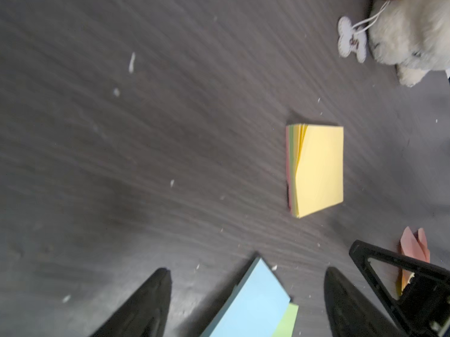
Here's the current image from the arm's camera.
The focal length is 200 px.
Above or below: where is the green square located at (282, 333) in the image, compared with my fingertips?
below

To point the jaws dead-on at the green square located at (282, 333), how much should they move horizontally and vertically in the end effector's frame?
right 3.4 centimetres; down 10.9 centimetres

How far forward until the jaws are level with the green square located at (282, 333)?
3.1 centimetres

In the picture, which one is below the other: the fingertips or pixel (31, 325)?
pixel (31, 325)

